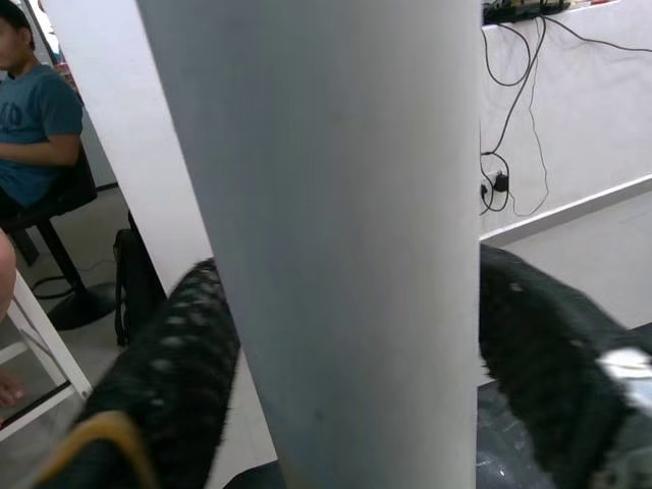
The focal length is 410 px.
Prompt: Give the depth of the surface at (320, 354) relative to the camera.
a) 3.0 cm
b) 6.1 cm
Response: b

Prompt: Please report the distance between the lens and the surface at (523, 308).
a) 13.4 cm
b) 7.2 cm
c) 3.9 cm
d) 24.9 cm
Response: b

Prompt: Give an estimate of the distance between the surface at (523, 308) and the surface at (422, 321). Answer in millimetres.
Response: 23 mm

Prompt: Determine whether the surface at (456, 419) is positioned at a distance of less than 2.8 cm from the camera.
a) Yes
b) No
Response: b

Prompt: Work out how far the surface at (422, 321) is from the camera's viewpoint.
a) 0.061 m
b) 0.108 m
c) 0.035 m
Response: a

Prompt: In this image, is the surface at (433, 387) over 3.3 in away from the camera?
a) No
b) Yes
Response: a

